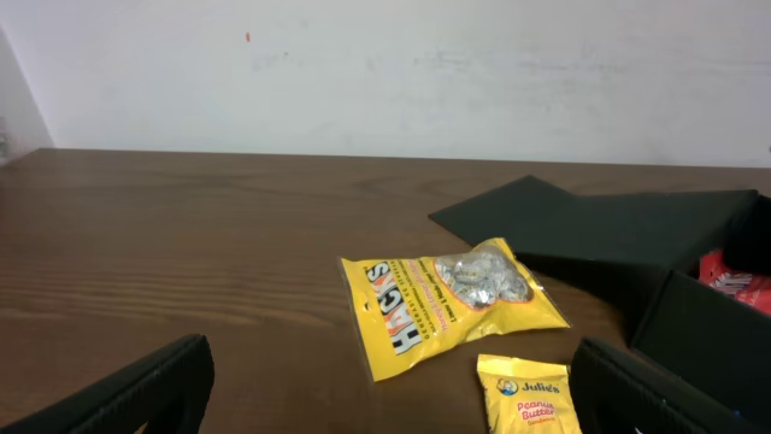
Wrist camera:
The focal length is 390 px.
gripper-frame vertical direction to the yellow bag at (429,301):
Down.
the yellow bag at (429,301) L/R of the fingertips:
Right.
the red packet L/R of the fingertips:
Right.
